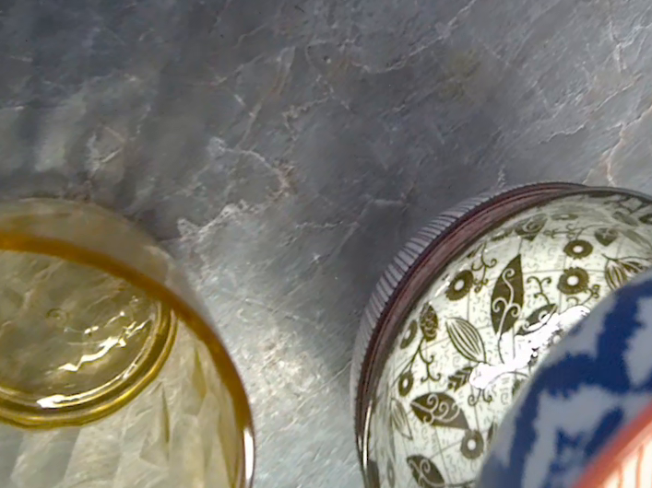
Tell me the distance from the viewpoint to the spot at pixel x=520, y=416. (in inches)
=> 3.0 inches
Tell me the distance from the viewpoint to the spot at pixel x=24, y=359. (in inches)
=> 7.9 inches
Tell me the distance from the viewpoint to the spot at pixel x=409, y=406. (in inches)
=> 7.8 inches
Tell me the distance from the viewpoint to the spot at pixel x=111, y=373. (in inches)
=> 8.2 inches
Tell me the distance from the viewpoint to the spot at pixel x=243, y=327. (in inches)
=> 8.6 inches
